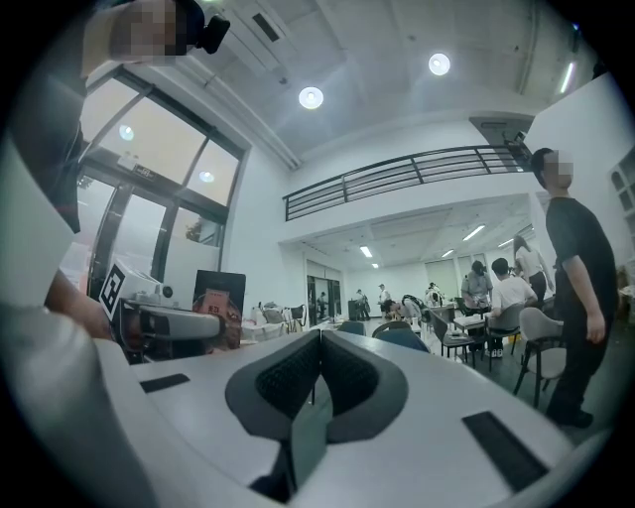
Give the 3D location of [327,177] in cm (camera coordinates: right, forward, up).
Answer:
(23.5, 365.6, 202.1)

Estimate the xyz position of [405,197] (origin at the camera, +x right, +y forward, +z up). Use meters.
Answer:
(1.622, 2.495, 1.063)

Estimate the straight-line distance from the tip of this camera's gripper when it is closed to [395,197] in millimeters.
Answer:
3089

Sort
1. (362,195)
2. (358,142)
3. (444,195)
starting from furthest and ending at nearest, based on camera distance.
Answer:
(358,142) > (362,195) > (444,195)

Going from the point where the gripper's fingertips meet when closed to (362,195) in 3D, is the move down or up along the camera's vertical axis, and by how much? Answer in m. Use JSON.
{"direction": "up", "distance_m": 1.339}

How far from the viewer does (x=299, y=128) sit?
3243 mm

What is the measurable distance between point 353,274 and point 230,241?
577.6 centimetres

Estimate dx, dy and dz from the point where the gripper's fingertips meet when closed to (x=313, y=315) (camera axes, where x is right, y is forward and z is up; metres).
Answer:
(-0.201, 4.990, -2.098)

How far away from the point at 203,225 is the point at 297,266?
8.320ft

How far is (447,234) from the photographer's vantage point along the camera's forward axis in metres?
4.091

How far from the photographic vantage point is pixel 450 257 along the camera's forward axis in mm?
5883

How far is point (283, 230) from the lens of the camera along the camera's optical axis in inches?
143.26

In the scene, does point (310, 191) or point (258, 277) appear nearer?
point (258, 277)

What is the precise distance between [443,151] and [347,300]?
6.441m

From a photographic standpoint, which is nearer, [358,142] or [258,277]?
[258,277]

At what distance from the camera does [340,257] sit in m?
6.274

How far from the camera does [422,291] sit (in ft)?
18.611

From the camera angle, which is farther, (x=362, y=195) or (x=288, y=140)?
(x=288, y=140)

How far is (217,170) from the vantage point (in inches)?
107.90

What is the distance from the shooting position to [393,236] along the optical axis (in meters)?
4.064

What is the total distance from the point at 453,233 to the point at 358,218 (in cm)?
396.2

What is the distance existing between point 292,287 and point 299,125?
4263 mm

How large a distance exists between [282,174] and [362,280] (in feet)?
18.203

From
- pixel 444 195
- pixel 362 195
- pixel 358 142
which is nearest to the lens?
pixel 444 195

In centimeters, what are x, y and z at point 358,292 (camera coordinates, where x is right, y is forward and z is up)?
(183.7, 669.1, -174.8)

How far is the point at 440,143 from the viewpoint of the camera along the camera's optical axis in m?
2.534

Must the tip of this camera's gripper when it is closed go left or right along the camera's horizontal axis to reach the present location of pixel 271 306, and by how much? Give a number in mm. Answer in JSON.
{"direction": "left", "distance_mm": 835}
